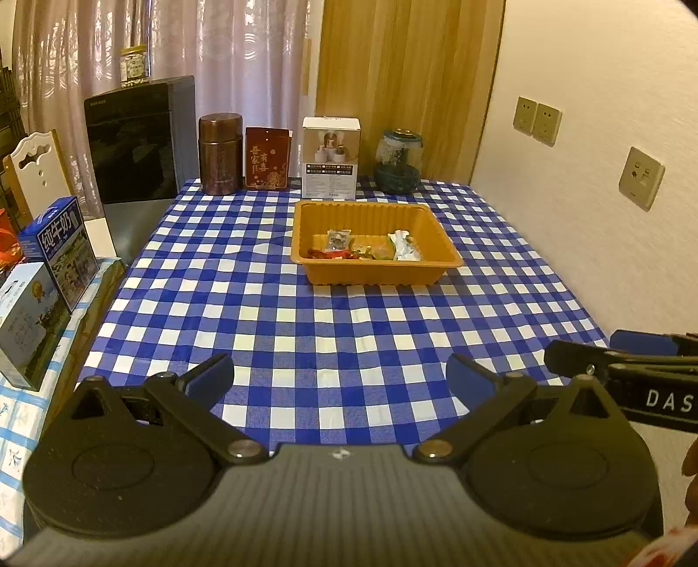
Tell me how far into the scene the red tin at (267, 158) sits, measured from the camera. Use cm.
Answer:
That's 75 cm.
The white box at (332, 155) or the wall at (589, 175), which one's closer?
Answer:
The wall is closer to the camera.
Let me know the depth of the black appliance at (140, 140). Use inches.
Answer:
I'd say 32 in.
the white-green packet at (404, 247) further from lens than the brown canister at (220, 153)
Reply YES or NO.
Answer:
NO
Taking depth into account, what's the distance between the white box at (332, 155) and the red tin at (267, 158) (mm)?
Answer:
Just about 161 mm.
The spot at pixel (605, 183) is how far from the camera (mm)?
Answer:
459 mm or so.
